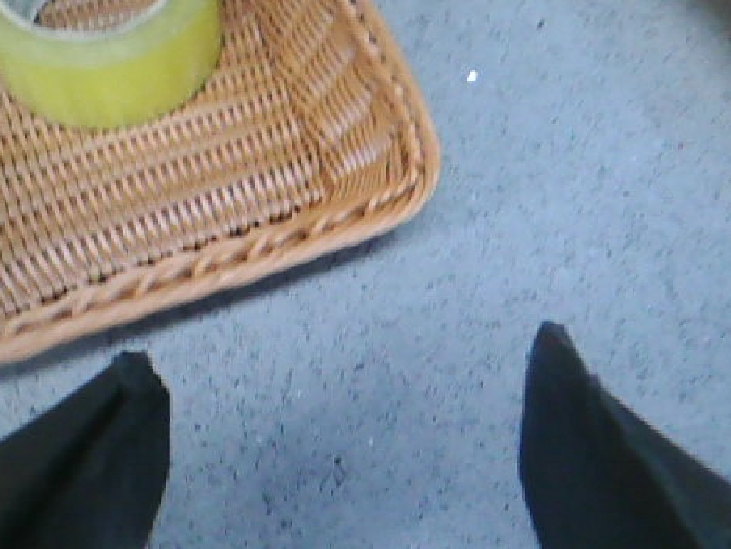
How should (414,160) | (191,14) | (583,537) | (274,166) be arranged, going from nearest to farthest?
(583,537) → (414,160) → (191,14) → (274,166)

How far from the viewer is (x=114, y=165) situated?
35.4cm

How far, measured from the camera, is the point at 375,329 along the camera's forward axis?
13.64 inches

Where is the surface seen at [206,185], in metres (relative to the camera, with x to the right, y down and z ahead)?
(-0.073, -0.041, 0.352)

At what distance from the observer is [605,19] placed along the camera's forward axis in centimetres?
41.9

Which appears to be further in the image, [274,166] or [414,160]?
[274,166]

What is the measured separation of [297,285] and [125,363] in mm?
247

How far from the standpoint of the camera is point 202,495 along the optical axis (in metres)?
0.316

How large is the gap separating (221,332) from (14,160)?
126mm

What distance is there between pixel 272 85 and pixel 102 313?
0.514 feet

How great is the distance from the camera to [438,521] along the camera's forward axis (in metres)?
0.318

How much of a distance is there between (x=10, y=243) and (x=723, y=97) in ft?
1.180

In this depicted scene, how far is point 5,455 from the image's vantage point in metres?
0.082

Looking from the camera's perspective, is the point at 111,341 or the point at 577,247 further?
the point at 577,247

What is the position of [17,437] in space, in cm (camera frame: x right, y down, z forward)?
(-3.8, 1.8, 8.6)

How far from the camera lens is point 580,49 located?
41.1cm

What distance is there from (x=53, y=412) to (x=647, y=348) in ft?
1.007

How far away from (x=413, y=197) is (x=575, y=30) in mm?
184

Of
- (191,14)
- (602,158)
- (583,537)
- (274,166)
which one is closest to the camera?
(583,537)

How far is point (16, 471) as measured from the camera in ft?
0.260

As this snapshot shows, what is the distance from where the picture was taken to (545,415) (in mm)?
113

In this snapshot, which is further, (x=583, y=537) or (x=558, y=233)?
(x=558, y=233)

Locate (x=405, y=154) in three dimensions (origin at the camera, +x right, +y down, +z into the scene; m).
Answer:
(0.016, -0.049, 0.309)
